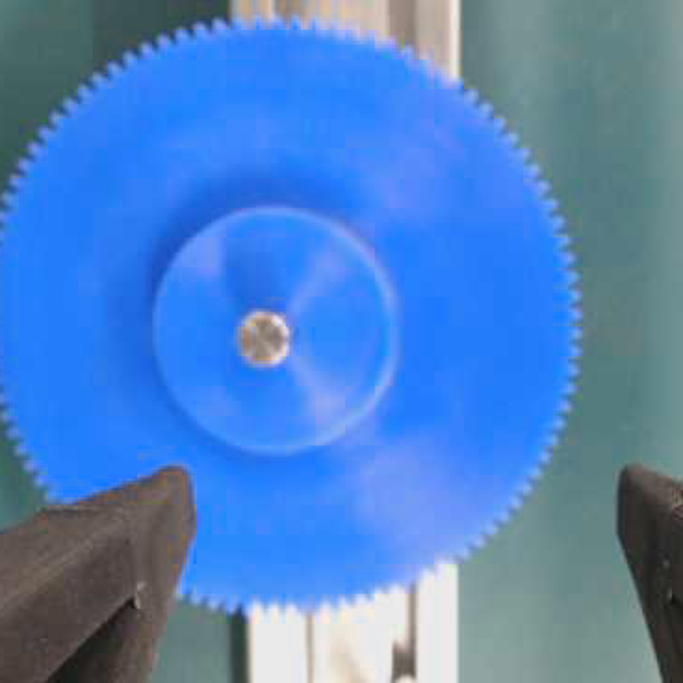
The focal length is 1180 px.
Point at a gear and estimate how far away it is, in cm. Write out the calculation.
Position in the image: (277, 316)
Endpoints: (39, 136), (528, 487)
Size in the image = √((528 - 39)² + (487 - 136)²) = 602 px
Physical size ≈ 15.0 cm
Distance = focal length × physical size / size in the image = 1180 × 15.0 / 602 = 29.4 cm
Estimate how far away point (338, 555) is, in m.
0.309
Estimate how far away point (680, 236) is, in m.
0.349
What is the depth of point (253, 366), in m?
0.288
